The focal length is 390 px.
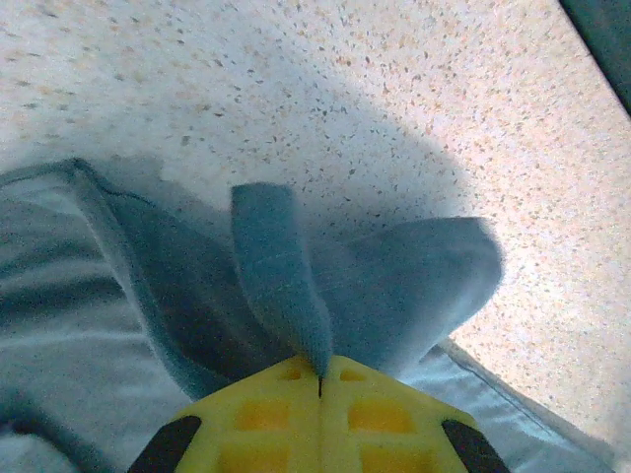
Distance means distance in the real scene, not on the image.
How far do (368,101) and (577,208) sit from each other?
0.228 m

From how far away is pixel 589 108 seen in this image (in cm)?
31.8

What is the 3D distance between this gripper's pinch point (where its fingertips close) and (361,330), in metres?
0.096

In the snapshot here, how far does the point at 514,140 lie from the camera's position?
28.3 centimetres

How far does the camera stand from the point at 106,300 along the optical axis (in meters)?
0.176

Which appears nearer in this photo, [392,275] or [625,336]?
[392,275]

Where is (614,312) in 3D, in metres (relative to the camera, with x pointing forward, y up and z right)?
(0.379, -0.077, 0.299)

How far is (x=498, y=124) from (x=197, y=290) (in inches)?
9.25

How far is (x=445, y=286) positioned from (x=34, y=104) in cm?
21.1

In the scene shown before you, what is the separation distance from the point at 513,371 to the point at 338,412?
31.4 cm

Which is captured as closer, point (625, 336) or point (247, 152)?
point (247, 152)

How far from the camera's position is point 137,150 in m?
0.177

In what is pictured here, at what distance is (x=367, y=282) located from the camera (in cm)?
20.2

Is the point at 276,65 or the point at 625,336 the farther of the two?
the point at 625,336

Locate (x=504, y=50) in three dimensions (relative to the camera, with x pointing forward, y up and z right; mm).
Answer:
(267, 130, 133)

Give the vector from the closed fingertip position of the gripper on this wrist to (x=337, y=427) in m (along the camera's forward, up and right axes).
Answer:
(-0.032, 0.003, 0.002)

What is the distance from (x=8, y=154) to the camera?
0.156 m

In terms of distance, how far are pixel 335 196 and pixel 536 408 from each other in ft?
0.936

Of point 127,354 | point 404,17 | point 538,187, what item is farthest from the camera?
point 538,187

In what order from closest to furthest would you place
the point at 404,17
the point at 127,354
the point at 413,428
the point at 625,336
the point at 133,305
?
the point at 413,428, the point at 133,305, the point at 127,354, the point at 404,17, the point at 625,336

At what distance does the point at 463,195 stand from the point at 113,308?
227 mm

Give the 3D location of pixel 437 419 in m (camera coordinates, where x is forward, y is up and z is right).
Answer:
(0.063, -0.030, 0.020)

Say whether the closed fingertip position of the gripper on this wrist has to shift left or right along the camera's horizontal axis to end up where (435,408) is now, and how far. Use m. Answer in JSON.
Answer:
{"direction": "right", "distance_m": 0.019}

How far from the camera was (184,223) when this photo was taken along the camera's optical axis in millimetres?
189

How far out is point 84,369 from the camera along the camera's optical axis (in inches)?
7.01

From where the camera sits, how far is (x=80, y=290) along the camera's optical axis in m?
0.172

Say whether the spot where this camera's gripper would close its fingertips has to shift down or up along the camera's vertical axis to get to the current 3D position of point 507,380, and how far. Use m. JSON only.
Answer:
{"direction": "down", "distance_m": 0.087}
